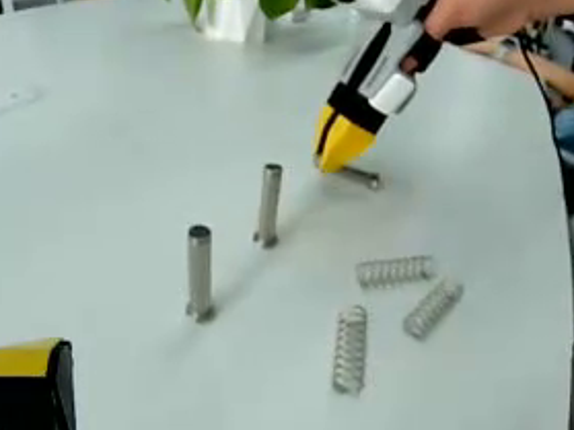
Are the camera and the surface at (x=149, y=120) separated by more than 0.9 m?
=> No
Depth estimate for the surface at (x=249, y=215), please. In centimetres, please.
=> Maybe 32 cm.
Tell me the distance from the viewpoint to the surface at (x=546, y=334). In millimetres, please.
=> Roughly 247 mm.
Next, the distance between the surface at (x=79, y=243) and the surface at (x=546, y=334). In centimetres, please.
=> Around 32 cm, point to point.
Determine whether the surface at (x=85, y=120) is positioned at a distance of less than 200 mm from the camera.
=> No
